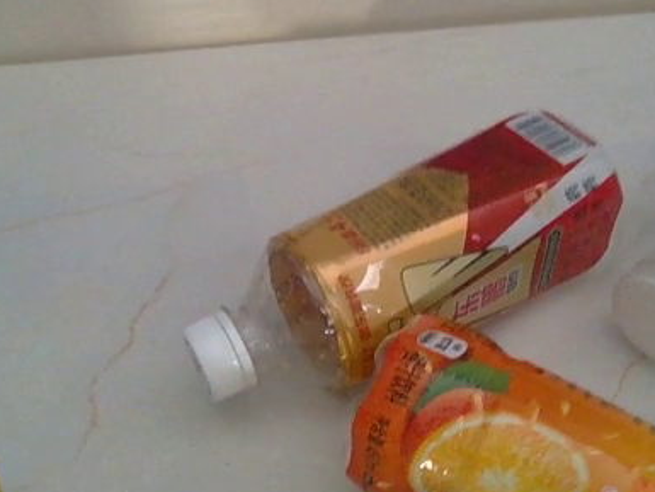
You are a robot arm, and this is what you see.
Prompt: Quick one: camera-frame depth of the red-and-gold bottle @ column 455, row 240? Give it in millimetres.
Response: 247 mm

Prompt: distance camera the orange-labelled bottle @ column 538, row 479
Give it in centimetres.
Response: 19 cm

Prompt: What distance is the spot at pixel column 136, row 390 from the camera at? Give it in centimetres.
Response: 28 cm

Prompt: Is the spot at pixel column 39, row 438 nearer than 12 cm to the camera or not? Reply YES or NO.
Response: NO

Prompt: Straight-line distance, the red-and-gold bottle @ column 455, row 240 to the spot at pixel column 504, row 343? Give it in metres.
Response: 0.06 m

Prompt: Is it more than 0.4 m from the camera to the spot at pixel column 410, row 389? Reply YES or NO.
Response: NO

